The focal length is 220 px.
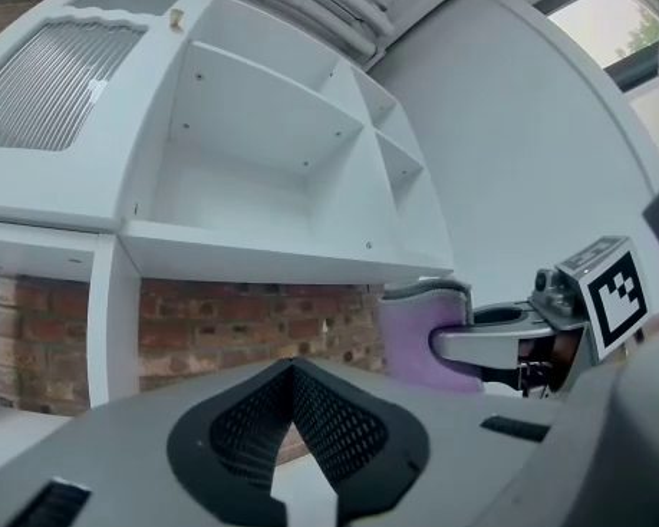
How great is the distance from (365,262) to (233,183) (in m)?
0.36

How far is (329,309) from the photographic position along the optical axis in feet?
2.23

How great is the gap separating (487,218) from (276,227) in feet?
2.56

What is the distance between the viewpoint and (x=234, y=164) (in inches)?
18.44

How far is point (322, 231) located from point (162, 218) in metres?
0.37

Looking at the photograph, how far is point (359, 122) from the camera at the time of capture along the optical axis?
0.44 meters

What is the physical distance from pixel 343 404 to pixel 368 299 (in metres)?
0.76

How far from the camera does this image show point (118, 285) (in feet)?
0.47

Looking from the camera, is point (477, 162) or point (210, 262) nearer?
point (210, 262)

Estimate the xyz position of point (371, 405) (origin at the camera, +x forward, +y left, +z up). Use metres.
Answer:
(0.067, -0.015, -0.048)

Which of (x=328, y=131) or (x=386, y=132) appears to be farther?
(x=386, y=132)

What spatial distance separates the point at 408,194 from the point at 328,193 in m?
0.30

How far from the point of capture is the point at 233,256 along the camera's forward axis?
0.740 feet

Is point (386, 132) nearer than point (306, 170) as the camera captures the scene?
No

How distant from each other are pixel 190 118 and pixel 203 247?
13.82 inches

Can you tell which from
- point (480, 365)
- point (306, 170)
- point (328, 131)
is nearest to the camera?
point (480, 365)

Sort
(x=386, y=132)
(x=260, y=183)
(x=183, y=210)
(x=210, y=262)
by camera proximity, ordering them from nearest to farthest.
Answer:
(x=210, y=262) < (x=183, y=210) < (x=260, y=183) < (x=386, y=132)

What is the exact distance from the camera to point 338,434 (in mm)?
74

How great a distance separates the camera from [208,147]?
1.370 ft

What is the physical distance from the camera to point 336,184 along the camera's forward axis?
20.45 inches

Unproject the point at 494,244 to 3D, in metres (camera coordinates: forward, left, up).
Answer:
(0.734, -0.620, 0.061)

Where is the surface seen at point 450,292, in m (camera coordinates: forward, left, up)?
(0.190, -0.110, -0.027)

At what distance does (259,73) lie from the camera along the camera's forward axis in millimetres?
280
